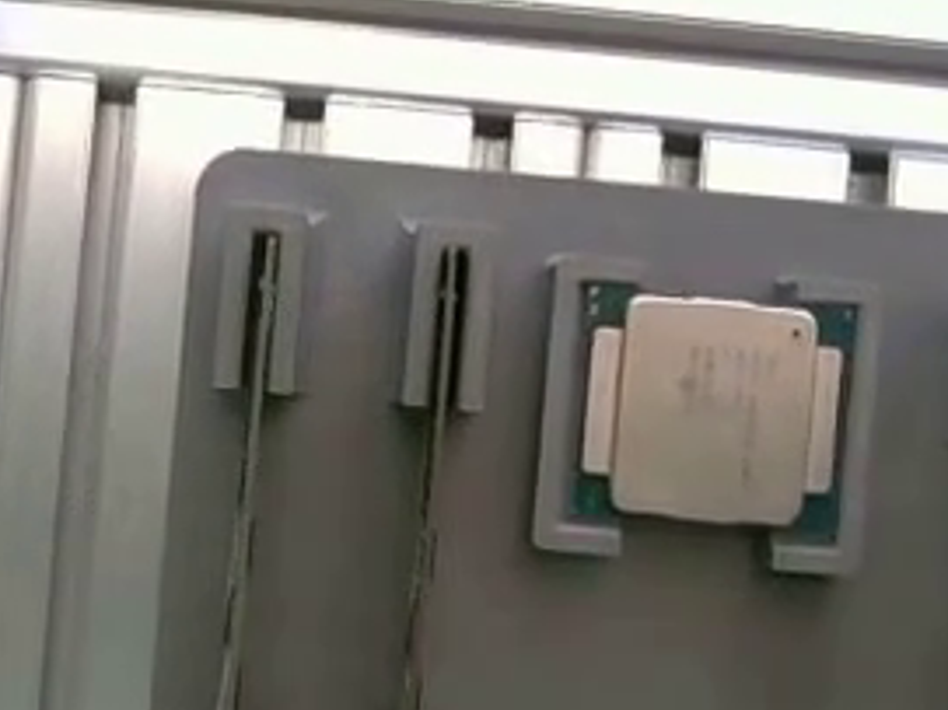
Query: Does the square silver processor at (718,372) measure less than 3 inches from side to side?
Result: yes
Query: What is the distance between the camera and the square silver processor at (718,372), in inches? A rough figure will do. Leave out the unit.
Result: 11
